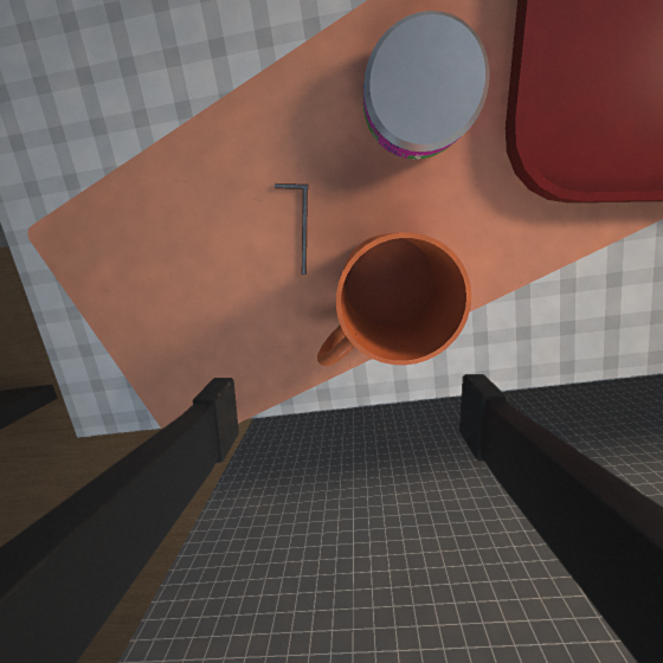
The picture puts the mug at a depth of 31.6 centimetres.
Measured from the camera, the can is 24.7 centimetres away.
The approach-axis offset between the TCP and the hex key is 20.6 centimetres.
In the left-right direction, the point at [423, 115] is displaced from the claw by 5.2 centimetres right.
